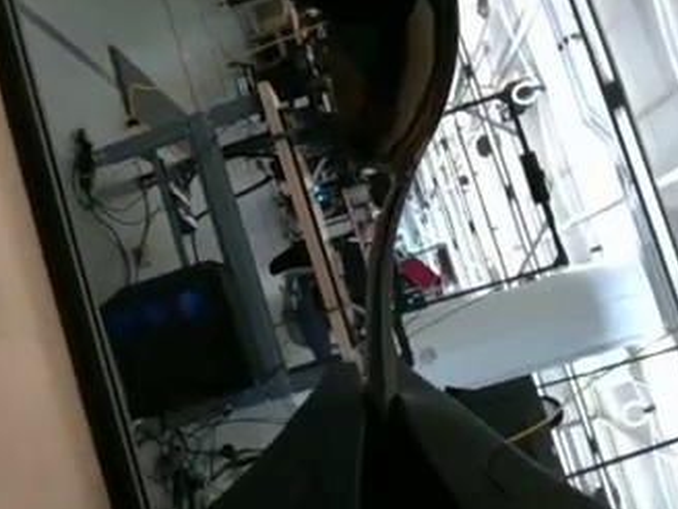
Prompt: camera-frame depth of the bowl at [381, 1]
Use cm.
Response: 12.5 cm.

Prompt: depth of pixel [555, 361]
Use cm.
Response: 393.8 cm.

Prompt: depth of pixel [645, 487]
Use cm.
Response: 384.7 cm.

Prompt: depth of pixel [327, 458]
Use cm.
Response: 7.0 cm.

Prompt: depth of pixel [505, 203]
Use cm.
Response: 396.8 cm.

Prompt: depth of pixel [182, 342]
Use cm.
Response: 238.2 cm.

